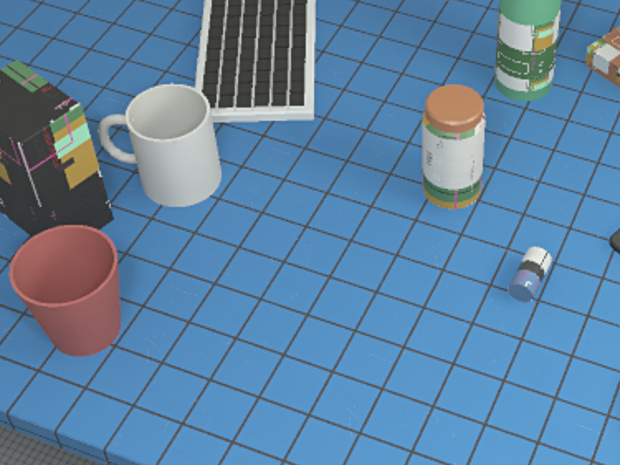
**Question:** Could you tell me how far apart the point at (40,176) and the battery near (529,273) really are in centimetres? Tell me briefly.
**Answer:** Estimated: 45.9 cm.

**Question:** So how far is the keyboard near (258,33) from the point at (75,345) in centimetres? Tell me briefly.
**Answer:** 45.3 cm or so.

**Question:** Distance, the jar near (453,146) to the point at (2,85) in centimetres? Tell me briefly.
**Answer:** It's about 42.0 cm.

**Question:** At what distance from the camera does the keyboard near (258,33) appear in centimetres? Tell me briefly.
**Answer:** I'd estimate 140.3 cm.

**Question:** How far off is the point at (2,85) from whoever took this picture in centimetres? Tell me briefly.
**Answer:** Looks like 115.7 cm.

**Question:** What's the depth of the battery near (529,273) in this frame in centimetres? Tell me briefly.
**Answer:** Its depth is about 113.9 cm.

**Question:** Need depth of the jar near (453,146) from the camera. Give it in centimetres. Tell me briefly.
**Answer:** Roughly 115.7 cm.

